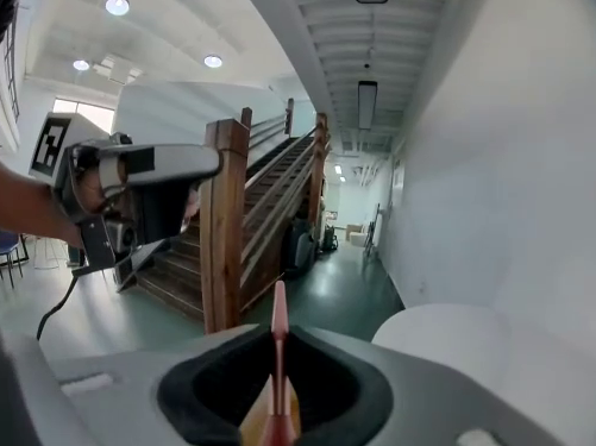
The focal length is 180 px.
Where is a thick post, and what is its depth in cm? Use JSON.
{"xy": [223, 194], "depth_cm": 79.4}
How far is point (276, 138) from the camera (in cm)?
441.6
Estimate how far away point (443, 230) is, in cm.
106.4
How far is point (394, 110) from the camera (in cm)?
226.0
